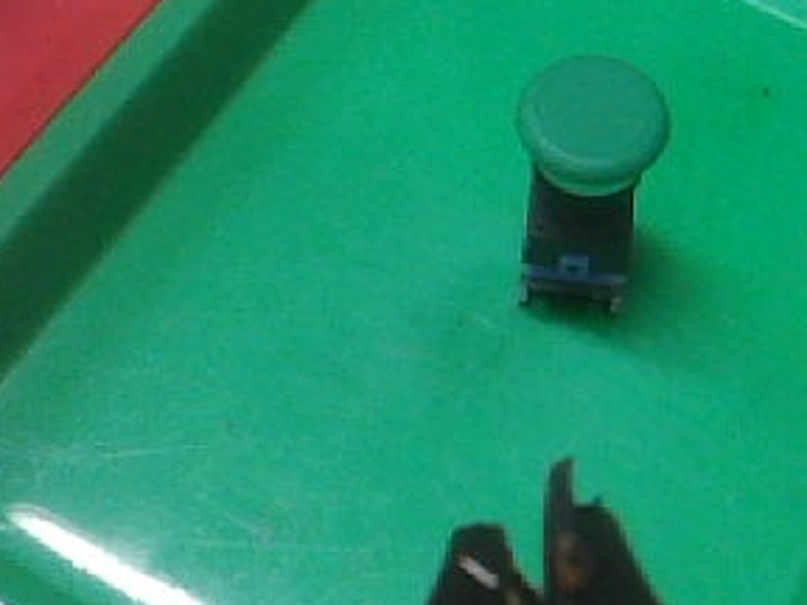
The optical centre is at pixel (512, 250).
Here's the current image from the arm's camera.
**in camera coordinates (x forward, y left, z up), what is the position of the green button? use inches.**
(13.3, -0.8, 1.3)

